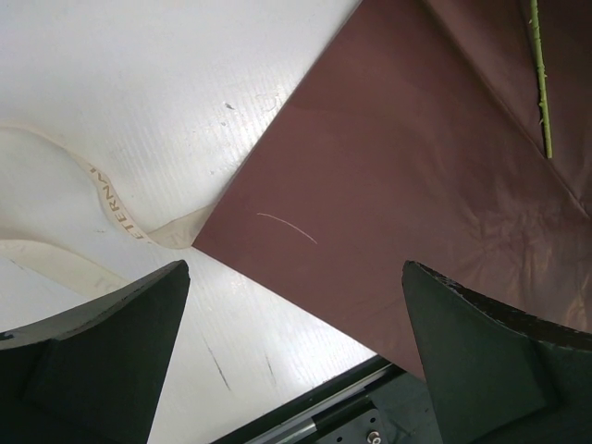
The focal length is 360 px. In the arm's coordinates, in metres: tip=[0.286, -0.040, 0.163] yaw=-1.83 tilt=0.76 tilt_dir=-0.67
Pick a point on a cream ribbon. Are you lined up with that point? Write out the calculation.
Cream ribbon: at (56, 263)
Where the gripper would land, going straight down: (230, 214)
Error right in the picture ~ -0.121 m
Error up in the picture ~ -0.027 m
Picture right, in the arm's axes = (cos(yaw), sin(yaw)) = (cos(-1.83), sin(-1.83)) = (-0.256, -0.967)
Picture up, in the arm's axes = (-sin(yaw), cos(yaw)) = (0.967, -0.256)
Move = error right * picture right + error up * picture up = -0.121 * (-0.256, -0.967) + (-0.027) * (0.967, -0.256) = (0.005, 0.124) m
Target = tip + move = (0.286, -0.040) + (0.005, 0.124) = (0.291, 0.084) m
Length of the move = sqrt(0.005**2 + 0.124**2) = 0.124 m
Lined up (within 0.02 m)? 0.124 >= 0.02, so no
